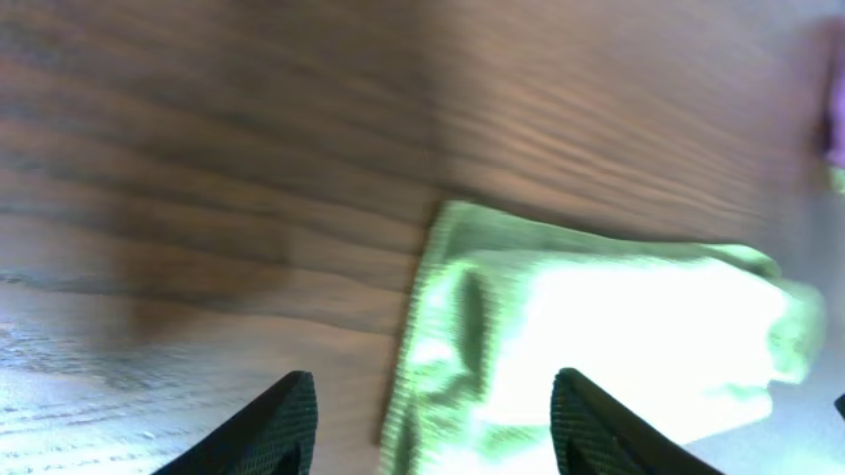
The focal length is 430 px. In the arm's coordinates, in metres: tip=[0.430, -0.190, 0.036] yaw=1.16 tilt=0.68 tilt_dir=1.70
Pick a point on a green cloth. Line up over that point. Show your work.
Green cloth: pixel (676, 317)
Going straight down, the gripper lands at: (336, 330)
Error right in the picture ~ 0.190 m
Error up in the picture ~ -0.025 m (measured parallel to the ground, though from here the point appears above the landing spot)
Picture right, in the arm's axes = (cos(yaw), sin(yaw)) = (cos(1.16), sin(1.16)) = (0.399, 0.917)
Picture up, in the arm's axes = (-sin(yaw), cos(yaw)) = (-0.917, 0.399)
Move = error right * picture right + error up * picture up = 0.190 * (0.399, 0.917) + (-0.025) * (-0.917, 0.399) = (0.099, 0.164) m
New position = tip + move = (0.430, -0.190) + (0.099, 0.164) = (0.529, -0.026) m
Length of the move = sqrt(0.099**2 + 0.164**2) = 0.192 m
Lined up before moving (within 0.02 m)? 0.192 >= 0.02, so no
